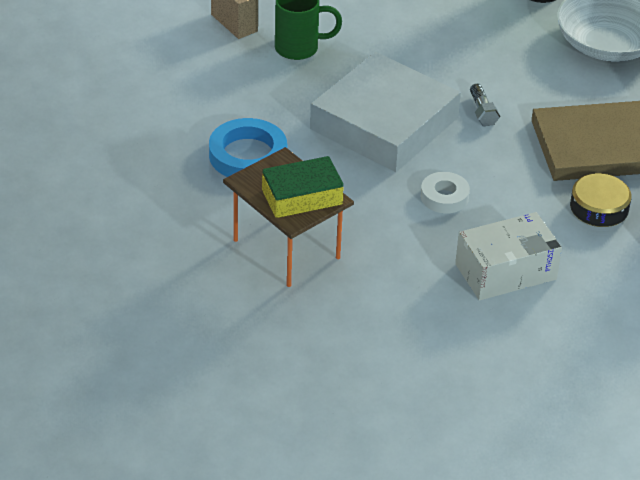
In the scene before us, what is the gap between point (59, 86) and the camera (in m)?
2.93

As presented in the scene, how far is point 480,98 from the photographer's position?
2.90 metres

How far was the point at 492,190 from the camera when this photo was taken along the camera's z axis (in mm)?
2781

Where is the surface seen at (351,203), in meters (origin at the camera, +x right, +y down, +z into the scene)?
(0.043, -0.050, 2.588)

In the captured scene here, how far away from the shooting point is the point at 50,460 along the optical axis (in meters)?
2.38

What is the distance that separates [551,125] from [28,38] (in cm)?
83.7

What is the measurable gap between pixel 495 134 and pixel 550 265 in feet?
1.06

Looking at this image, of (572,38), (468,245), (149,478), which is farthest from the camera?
(572,38)

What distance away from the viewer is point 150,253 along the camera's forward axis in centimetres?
266.2

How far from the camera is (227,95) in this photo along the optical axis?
2925 mm

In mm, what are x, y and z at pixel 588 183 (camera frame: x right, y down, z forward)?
(387, -81, 2746)

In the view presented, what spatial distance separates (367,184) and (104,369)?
0.52m

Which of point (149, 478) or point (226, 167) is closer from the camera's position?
point (149, 478)

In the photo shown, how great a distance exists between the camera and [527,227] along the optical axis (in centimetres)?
263.2

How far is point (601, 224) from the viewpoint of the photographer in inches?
107.12

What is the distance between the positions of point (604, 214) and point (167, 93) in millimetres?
700

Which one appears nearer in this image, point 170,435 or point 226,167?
point 170,435
